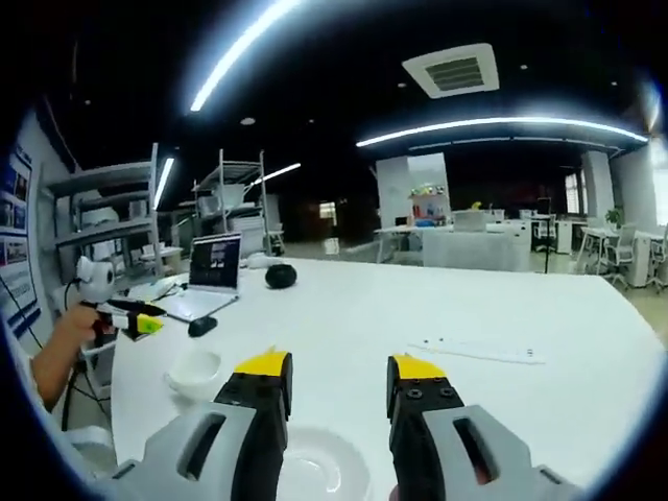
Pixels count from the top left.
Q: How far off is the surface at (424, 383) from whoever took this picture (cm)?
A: 7.0 centimetres
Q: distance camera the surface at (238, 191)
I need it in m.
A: 2.682 metres
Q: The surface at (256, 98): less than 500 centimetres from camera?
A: Yes
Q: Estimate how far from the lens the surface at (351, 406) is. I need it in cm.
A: 26.2 centimetres
